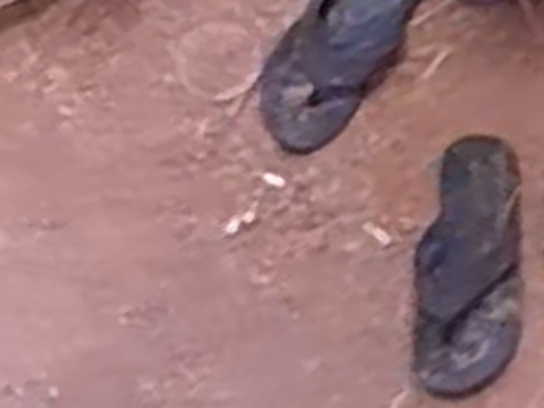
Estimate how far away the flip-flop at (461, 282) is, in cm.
145.2
